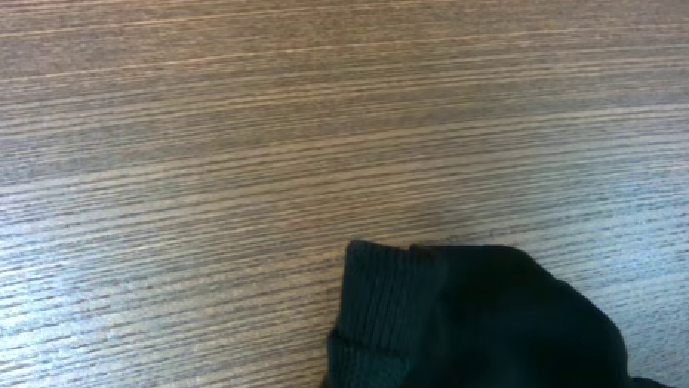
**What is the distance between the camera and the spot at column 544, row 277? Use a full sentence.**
Along the camera's viewing axis, the spot at column 544, row 277 is 17.4cm out.

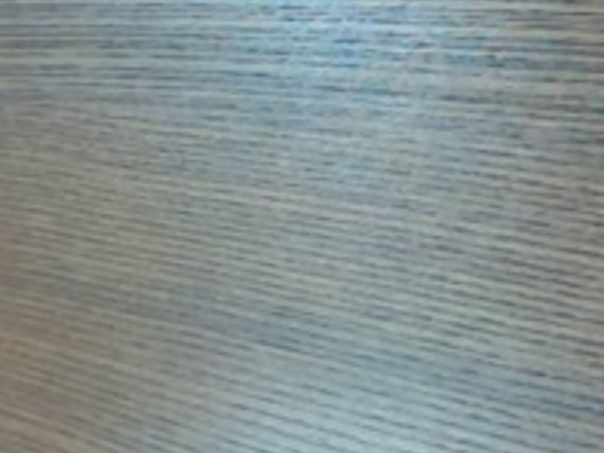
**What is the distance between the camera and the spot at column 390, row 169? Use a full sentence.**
Along the camera's viewing axis, the spot at column 390, row 169 is 18.5cm out.

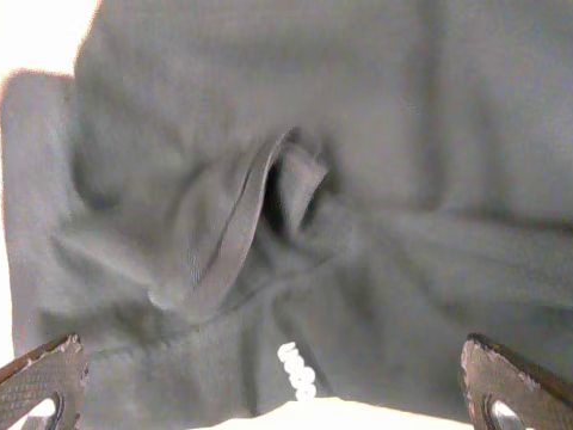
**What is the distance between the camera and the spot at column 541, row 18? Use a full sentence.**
Along the camera's viewing axis, the spot at column 541, row 18 is 23.6cm out.

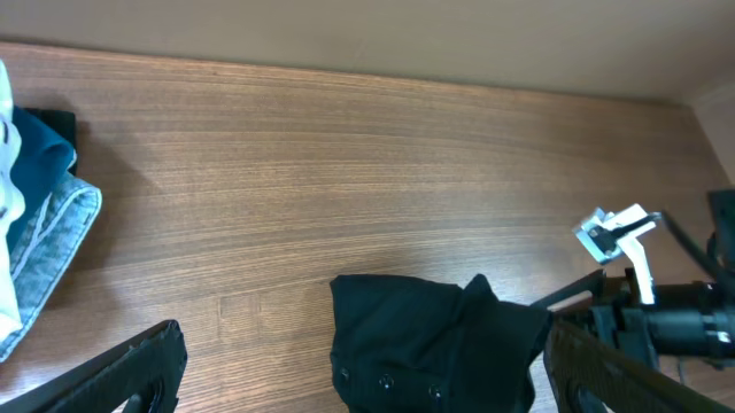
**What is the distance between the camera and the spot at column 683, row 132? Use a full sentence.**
Along the camera's viewing axis, the spot at column 683, row 132 is 74.2cm out.

